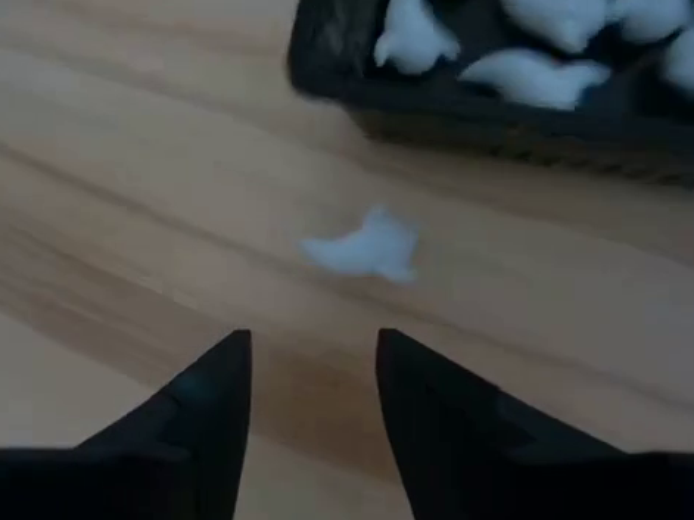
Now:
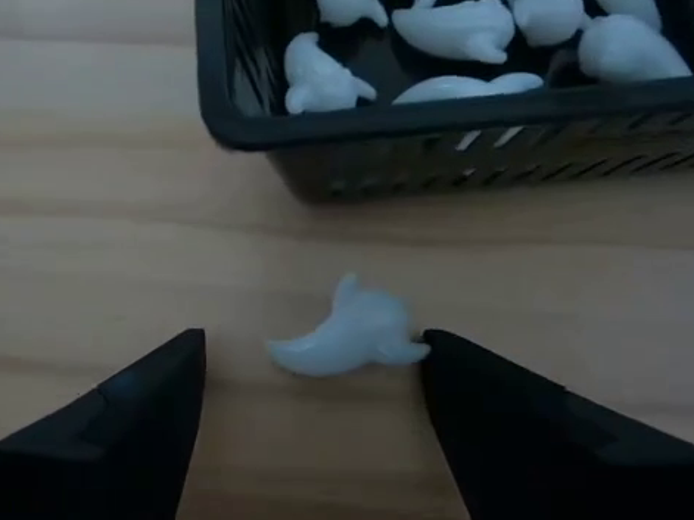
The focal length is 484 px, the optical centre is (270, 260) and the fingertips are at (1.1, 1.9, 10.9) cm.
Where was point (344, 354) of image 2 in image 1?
[354, 263]
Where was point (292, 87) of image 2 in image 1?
[386, 32]
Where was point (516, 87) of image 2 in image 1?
[577, 87]
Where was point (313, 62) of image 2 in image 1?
[412, 13]
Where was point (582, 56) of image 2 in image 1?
[665, 62]
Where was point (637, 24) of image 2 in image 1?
out of view
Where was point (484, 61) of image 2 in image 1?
[563, 48]
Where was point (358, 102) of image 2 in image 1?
[438, 61]
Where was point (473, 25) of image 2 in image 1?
[565, 9]
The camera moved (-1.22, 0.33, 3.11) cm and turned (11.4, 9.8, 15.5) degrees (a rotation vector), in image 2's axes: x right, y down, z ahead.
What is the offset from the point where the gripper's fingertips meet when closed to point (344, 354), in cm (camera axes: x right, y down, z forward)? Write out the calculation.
Match in image 1: (354, 263)
Lens distortion: small
With the camera's turn undone = (354, 263) rotated by (-11.4, -9.8, -15.5) degrees = (283, 347)
Disparity in x = 283 - 344 = -61 px
Pixels from centre = 283 - 270 = 13 px
Depth = (focal length * move right - pixels from centre * move ahead) / disparity = (484 * (-1.22) - 13 * 3.11) / (-61) = (-590.48 - 40.43) / (-61) = -630.91 / (-61) = 10.3 cm
Right of the camera = (x - centre x) * depth / focal length = (344 - 270) * 10.3 / 484 = 1.6 cm
Down from the camera = (y - centre y) * depth / focal length = (354 - 260) * 10.3 / 484 = 2.0 cm
From the fingertips = (right, down, depth) - fingertips = (1.6, 2.0, 10.3) - (1.1, 1.9, 10.9) = (0.5, 0.1, -0.6) cm
Between the fingers? yes
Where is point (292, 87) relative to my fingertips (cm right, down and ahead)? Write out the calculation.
Match in image 1: (386, 32)
Lens distortion: small
With the camera's turn undone = (386, 32) rotated by (-11.4, -9.8, -15.5) degrees = (250, 133)
Disparity in y = 133 - 87 = 46 px
Pixels from centre = 133 - 260 = -127 px
Depth = (focal length * move down - pixels from centre * move ahead) / disparity = (484 * 0.33 - (-127) * 3.11) / 46 = (159.72 - (-394.97)) / 46 = 554.69 / 46 = 12.1 cm
Right of the camera = (x - centre x) * depth / focal length = (292 - 270) * 12.1 / 484 = 0.5 cm
Down from the camera = (y - centre y) * depth / focal length = (87 - 260) * 12.1 / 484 = -4.3 cm
From the fingertips = (right, down, depth) - fingertips = (0.5, -4.3, 12.1) - (1.1, 1.9, 10.9) = (-0.6, -6.2, 1.2) cm
Between the fingers? no
